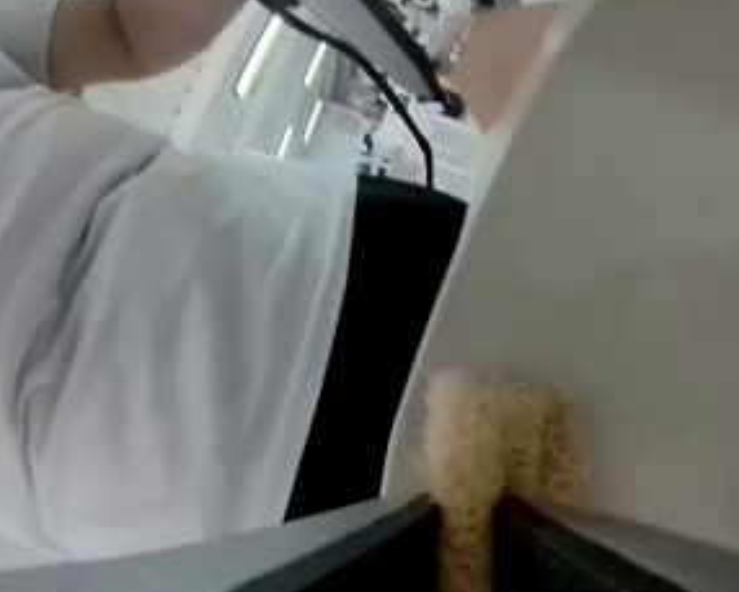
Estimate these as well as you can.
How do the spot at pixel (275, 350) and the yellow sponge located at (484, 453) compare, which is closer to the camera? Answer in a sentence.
That would be the yellow sponge located at (484, 453).
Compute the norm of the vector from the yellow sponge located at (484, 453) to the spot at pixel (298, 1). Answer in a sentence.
They're about 22.4 cm apart.
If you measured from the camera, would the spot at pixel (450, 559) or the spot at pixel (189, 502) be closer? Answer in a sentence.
That's the spot at pixel (450, 559).
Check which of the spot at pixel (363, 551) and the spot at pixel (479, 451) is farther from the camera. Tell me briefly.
The spot at pixel (479, 451), I'd say.
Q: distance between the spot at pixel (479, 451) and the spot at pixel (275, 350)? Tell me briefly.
approx 16.7 cm
